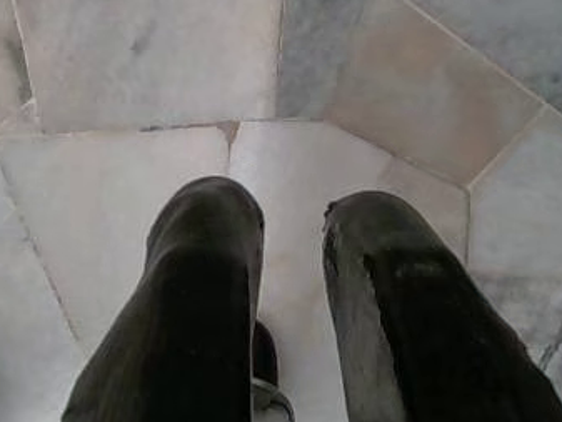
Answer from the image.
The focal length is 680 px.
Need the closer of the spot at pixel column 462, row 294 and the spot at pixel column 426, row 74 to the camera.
the spot at pixel column 462, row 294
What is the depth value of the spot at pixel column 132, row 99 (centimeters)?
64.5 centimeters
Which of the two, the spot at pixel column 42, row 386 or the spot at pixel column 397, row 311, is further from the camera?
the spot at pixel column 42, row 386
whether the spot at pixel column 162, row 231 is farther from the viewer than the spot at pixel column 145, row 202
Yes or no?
no
